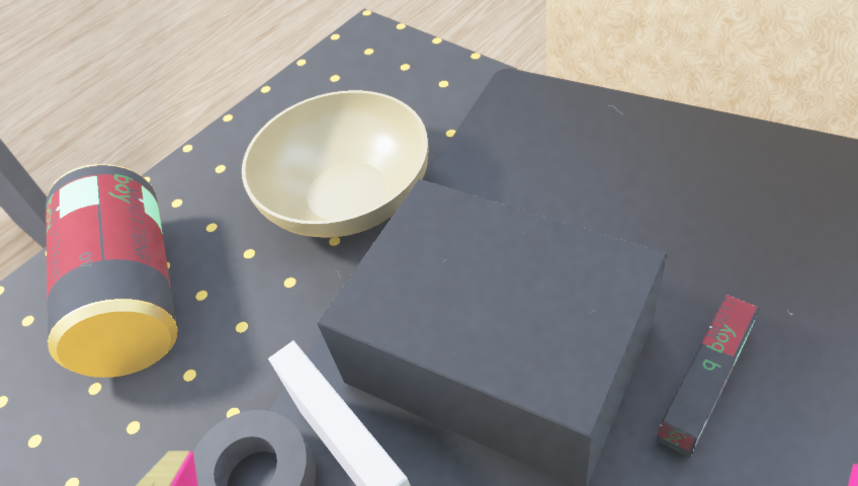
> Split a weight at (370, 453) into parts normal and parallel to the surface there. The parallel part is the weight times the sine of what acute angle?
0 deg
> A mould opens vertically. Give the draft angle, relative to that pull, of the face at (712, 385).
90 deg
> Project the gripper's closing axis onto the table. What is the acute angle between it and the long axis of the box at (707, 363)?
57 deg
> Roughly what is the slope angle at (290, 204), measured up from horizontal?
30 deg
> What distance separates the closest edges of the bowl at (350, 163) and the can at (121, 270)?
5.9 centimeters
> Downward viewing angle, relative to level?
50 deg
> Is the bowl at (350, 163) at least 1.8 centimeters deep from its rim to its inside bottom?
yes
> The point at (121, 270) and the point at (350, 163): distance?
17.4 centimeters
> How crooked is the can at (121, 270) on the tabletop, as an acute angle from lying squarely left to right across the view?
70 deg
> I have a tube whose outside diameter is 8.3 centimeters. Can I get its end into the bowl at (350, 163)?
yes
